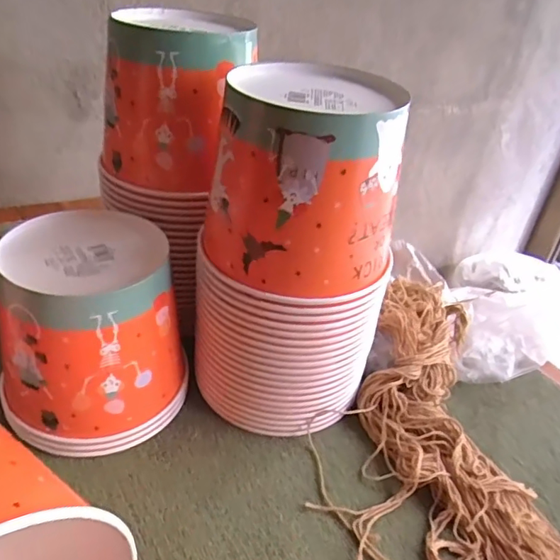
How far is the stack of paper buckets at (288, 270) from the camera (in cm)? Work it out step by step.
Edges: (325, 64), (263, 434)
Actual span ≈ 31.7 cm
Span in pixels = √((325 − 263)² + (434 − 64)²) = 375 px
Focal length ≈ 520 px
Distance = focal length × actual span / span in pixels = 520 × 31.7 / 375 = 44.0 cm
